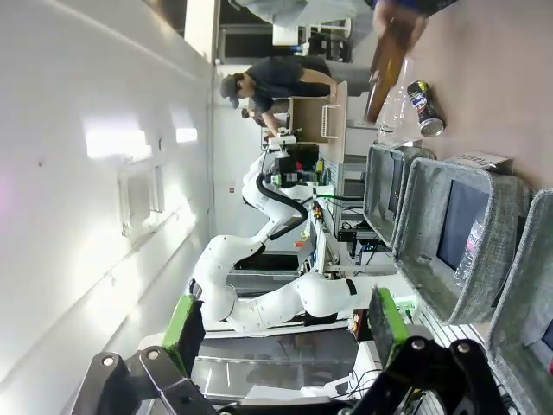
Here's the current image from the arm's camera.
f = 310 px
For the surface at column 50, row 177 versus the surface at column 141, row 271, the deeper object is the surface at column 141, row 271.
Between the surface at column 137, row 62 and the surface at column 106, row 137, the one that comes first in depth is the surface at column 106, row 137.
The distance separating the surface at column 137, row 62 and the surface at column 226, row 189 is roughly 9.2 feet.
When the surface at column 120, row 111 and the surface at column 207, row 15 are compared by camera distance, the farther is the surface at column 207, row 15.
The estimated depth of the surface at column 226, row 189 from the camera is 17.0 feet.
